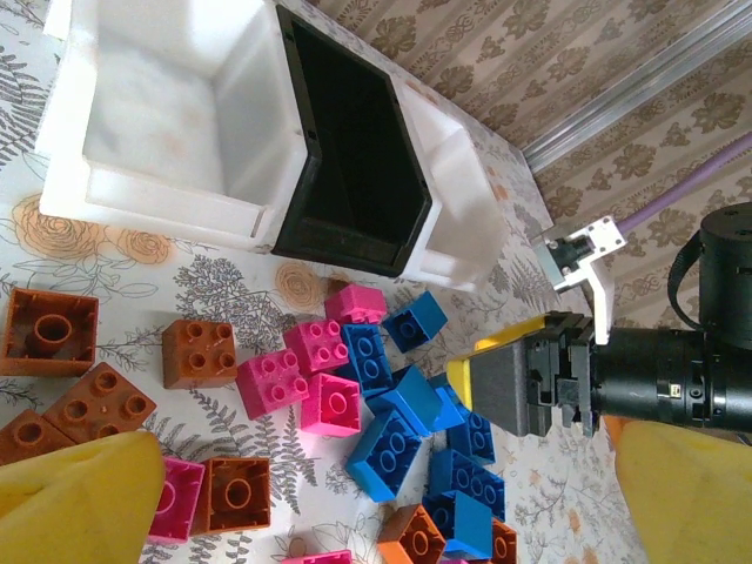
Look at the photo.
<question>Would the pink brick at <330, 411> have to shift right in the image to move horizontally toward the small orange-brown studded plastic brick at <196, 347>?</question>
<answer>No.</answer>
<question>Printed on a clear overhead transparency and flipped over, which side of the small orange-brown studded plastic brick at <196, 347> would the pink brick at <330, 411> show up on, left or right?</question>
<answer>Left.</answer>
